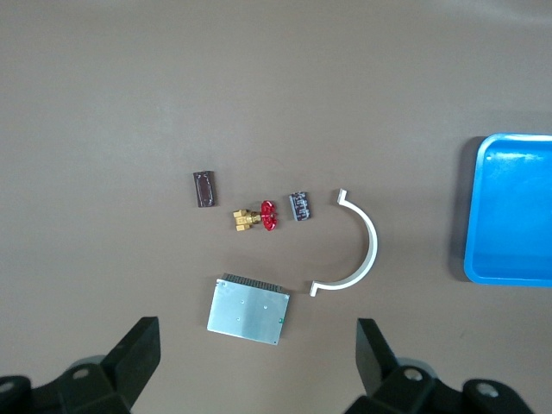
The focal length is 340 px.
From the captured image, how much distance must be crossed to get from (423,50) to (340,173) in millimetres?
252

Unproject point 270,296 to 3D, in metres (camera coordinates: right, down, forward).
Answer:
(-0.015, 0.149, 0.584)

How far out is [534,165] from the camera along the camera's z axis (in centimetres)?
58.9

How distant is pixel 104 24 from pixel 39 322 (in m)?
0.556

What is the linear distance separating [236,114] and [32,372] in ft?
2.068

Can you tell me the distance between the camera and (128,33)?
566 mm

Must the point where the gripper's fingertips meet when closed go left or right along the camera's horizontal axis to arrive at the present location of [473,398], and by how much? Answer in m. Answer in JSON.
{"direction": "right", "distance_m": 0.065}

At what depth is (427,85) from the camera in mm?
575

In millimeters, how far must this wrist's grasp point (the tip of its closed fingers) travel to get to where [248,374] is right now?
544

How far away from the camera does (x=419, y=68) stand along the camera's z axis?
57.1 centimetres

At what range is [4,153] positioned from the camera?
1.937ft

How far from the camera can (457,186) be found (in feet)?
1.953

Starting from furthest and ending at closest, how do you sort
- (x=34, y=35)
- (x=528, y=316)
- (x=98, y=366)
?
(x=528, y=316) > (x=34, y=35) > (x=98, y=366)

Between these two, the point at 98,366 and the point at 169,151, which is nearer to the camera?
the point at 98,366

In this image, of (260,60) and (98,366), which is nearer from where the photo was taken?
(98,366)

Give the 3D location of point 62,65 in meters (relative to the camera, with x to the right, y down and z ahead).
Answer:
(-0.374, -0.251, 0.572)

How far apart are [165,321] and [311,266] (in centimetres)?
29.6

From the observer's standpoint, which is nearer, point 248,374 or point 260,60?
point 260,60

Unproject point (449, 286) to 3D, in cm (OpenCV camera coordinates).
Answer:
(31.8, 14.2, 61.8)

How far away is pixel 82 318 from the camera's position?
0.629 m

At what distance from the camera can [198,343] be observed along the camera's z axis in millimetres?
635

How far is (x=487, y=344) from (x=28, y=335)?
0.876 meters

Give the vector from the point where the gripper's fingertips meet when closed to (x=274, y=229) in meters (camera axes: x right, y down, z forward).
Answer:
(0.003, -0.027, 0.443)

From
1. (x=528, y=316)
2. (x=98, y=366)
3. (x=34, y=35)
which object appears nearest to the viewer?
(x=98, y=366)

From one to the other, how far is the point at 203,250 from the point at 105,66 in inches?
14.24

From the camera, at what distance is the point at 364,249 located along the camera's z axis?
2.002ft

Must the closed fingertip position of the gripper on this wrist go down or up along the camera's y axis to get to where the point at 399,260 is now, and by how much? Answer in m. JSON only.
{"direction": "down", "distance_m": 0.030}
